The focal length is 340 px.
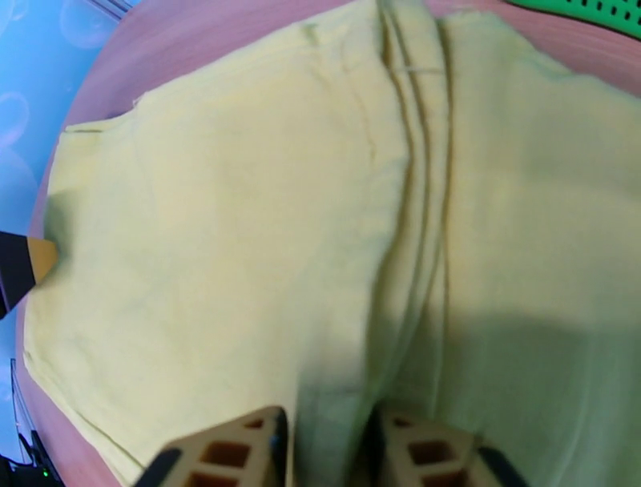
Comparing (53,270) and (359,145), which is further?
(53,270)

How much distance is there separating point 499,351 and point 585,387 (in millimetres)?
32

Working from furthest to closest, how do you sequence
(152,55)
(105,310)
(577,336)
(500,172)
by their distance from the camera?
(152,55)
(105,310)
(500,172)
(577,336)

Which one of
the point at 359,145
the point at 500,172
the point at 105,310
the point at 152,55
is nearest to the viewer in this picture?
the point at 500,172

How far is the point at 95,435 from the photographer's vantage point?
0.148m

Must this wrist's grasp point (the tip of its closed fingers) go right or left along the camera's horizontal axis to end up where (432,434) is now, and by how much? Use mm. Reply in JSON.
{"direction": "right", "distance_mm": 23}

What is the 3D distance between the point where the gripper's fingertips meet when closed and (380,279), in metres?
0.045

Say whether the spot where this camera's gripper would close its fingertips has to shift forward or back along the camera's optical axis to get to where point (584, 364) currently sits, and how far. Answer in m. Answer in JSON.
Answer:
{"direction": "back", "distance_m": 0.020}

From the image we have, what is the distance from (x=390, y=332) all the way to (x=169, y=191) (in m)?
0.130

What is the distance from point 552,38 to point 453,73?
2.14 inches

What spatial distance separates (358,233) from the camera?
110mm

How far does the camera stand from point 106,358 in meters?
0.158

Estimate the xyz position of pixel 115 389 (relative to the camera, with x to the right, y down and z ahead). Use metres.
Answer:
(-0.123, 0.079, 0.150)

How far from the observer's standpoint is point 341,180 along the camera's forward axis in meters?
0.119

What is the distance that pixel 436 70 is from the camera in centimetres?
10.6

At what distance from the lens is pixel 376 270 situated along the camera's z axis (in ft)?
0.335

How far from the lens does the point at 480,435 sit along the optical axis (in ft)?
0.259

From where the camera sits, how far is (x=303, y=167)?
0.127 metres

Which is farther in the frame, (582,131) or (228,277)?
(228,277)

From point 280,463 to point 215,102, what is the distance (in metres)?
0.160

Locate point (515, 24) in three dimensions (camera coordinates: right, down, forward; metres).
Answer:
(0.080, -0.098, 0.100)

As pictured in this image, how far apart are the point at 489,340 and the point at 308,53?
13.7 cm

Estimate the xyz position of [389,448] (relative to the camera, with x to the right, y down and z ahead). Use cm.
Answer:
(1.3, 4.5, 6.6)

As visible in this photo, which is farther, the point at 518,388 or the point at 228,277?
the point at 228,277

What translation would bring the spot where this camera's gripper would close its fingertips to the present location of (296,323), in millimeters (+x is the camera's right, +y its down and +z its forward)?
(-14, -24, 24)

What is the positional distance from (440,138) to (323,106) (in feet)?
0.164

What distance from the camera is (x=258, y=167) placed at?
0.444ft
